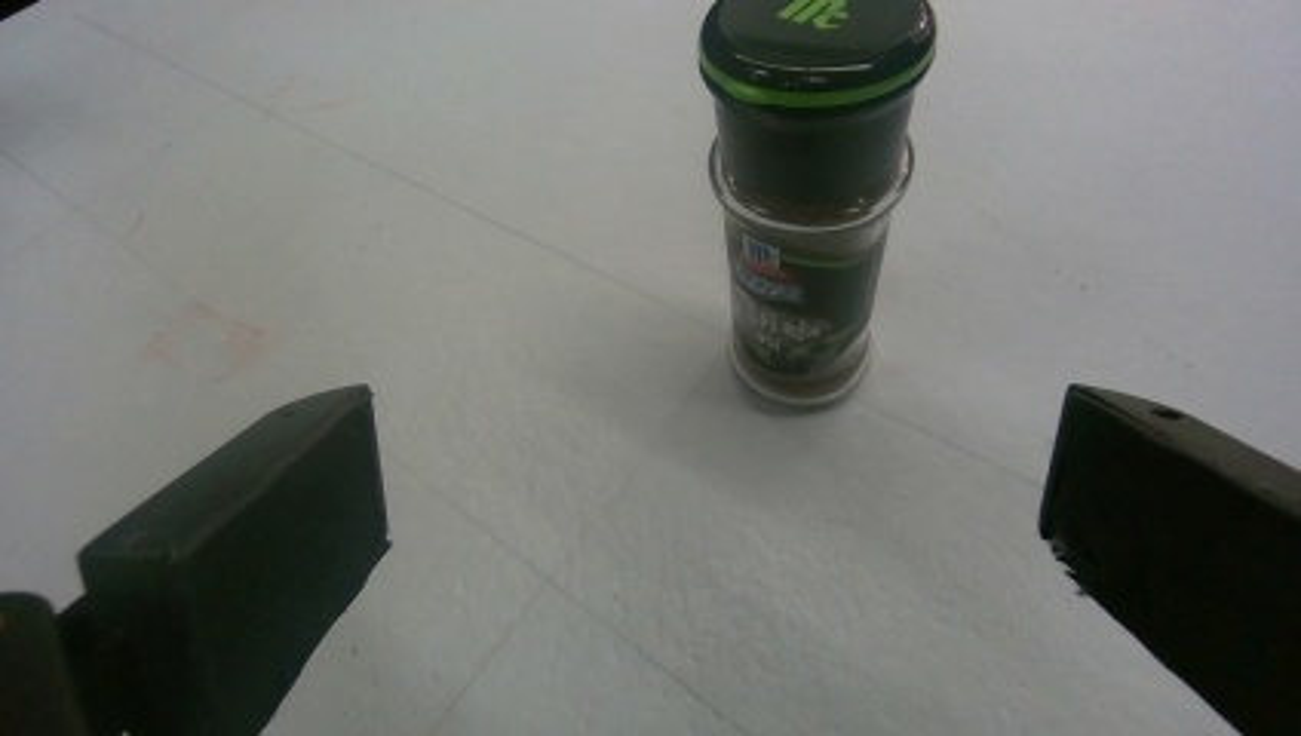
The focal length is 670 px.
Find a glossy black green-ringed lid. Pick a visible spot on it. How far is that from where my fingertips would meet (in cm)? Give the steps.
Where the fingertips would meet: pixel (702, 406), depth ≈ 11.2 cm
Glossy black green-ringed lid: pixel (805, 53), depth ≈ 11.2 cm
Ahead = object depth - fingertip depth = 11.2 - 11.2 = 0.0 cm
Right of the fingertips ≈ 1.7 cm
Down from the fingertips ≈ -5.9 cm
Distance = √(ahead² + right² + down²) = √(0.0² + 1.7² + (-5.9)²) = 6.1 cm
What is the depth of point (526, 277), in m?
0.242
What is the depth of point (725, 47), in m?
0.117
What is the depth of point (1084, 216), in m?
0.219
